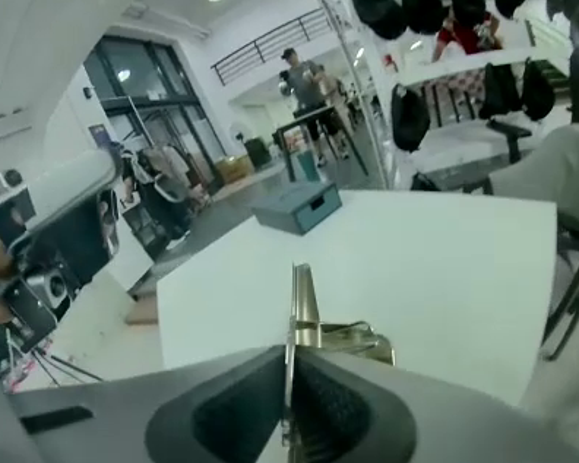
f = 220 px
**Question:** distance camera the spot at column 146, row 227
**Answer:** 281.4 cm

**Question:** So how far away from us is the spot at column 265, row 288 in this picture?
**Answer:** 40.9 cm

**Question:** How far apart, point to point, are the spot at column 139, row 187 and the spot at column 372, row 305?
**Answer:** 308.4 cm

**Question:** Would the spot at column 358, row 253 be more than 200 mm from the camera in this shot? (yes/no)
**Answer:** Yes

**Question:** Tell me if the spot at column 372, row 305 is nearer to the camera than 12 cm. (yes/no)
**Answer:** No

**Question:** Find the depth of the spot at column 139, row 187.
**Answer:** 249.3 cm

